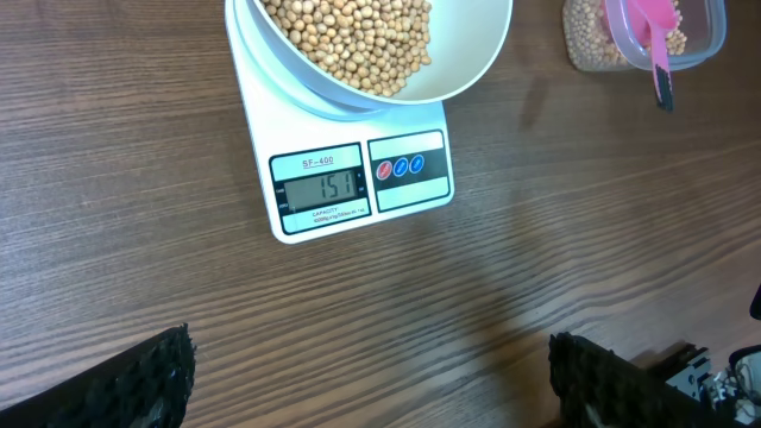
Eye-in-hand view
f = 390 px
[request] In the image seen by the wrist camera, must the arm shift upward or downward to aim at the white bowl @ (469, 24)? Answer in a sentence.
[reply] In the camera picture, the jaws need to travel toward the white bowl by going up.
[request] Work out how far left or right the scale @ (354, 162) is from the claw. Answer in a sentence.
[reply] Relative to the jaws, the side-to-side position of the scale is 1.9 centimetres to the left.
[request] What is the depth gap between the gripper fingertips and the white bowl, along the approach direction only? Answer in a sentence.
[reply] Measured along the approach axis, the fingertips are short of the white bowl by 22.0 centimetres.
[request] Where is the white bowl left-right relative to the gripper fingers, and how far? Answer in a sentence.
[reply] The horizontal offset in the image from the tool tip to the white bowl is 6.0 centimetres to the right.
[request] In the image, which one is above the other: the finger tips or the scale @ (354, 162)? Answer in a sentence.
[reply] The scale @ (354, 162) appears above the finger tips in the image.
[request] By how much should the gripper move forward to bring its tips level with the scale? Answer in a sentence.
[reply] In the gripper's forward direction, the gap from the tips to the scale measures 20.0 centimetres.
